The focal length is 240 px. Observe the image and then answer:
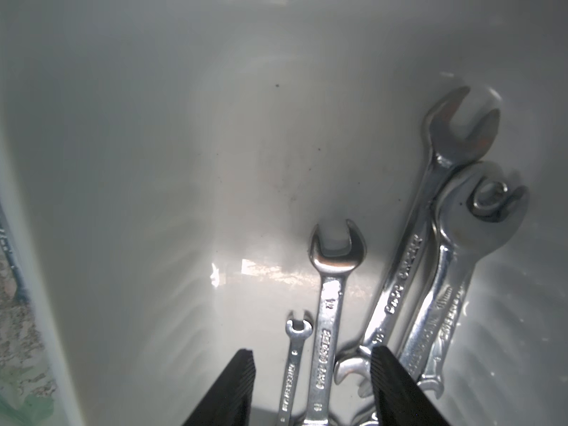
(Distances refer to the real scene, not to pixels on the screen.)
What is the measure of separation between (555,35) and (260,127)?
11.3cm

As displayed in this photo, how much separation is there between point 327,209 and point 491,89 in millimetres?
78

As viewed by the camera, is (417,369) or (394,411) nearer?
(394,411)

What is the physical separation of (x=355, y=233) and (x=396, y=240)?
20mm

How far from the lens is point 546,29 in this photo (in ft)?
0.258

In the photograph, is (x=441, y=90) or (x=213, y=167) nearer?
(x=441, y=90)

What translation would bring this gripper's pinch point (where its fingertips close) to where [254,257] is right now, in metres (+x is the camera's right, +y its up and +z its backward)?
(-0.024, 0.031, -0.034)

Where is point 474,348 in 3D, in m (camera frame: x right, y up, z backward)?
(0.107, -0.071, -0.124)

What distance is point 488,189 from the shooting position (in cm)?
9.8

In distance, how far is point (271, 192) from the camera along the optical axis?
11.5 cm

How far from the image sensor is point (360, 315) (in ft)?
0.420

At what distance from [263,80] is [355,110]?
0.039 meters

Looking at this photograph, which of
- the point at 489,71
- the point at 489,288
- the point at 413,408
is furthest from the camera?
the point at 489,288

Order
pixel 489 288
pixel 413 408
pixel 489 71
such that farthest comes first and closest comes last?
pixel 489 288 → pixel 489 71 → pixel 413 408

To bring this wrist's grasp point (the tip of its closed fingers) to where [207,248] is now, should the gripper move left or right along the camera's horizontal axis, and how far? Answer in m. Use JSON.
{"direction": "left", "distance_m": 0.049}

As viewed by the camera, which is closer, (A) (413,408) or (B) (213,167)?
(A) (413,408)

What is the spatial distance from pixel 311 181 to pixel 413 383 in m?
0.079

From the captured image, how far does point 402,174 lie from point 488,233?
0.048m

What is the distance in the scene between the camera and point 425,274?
0.383 ft

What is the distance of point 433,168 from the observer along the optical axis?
0.326ft

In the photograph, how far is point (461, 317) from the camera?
119mm

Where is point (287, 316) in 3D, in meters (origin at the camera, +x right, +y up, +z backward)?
(0.002, -0.055, -0.136)

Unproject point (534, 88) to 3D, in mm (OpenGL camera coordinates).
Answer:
(96, 44, -84)

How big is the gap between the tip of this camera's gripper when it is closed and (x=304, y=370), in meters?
0.060

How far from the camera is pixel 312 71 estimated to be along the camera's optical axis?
96 millimetres

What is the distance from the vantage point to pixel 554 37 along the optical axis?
0.079m

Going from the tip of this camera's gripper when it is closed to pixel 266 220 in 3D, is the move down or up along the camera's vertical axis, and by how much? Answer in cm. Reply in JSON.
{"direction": "up", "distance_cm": 4.9}
